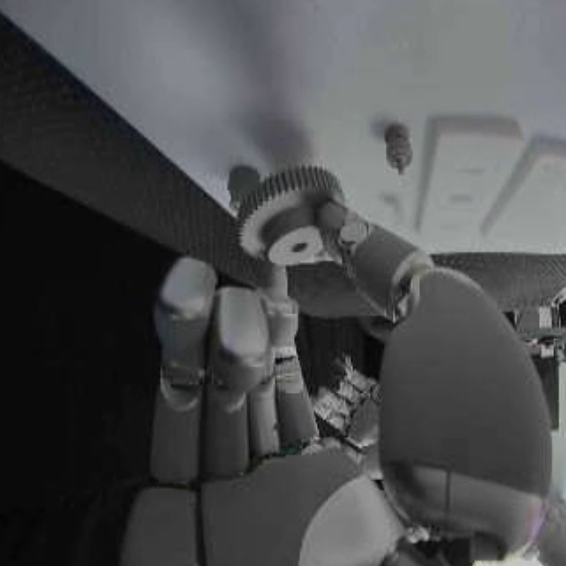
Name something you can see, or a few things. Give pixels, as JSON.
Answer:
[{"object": "small gear", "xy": [284, 215]}]

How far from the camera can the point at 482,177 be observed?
0.11 metres

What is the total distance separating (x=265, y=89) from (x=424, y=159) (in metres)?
0.10

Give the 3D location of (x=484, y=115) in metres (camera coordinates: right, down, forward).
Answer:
(0.098, -0.073, 0.083)

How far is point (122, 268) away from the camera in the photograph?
0.55 m

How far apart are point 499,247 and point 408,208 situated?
0.14m

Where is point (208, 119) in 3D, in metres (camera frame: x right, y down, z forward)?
(-0.043, -0.073, 0.121)

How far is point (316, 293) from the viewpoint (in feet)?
1.54

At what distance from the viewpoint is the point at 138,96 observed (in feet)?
0.34

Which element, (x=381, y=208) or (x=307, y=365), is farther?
(x=307, y=365)

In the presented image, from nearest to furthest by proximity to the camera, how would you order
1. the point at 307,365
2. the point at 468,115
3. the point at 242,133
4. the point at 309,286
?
1. the point at 468,115
2. the point at 242,133
3. the point at 309,286
4. the point at 307,365

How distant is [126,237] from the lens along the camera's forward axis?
562 millimetres

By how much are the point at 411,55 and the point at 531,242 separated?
0.23 metres

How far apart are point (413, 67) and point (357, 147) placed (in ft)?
0.17

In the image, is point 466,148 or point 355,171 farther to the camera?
point 355,171

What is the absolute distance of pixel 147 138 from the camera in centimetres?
13.9

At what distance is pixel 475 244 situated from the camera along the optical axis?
0.641 ft

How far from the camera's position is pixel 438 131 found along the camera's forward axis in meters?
0.10
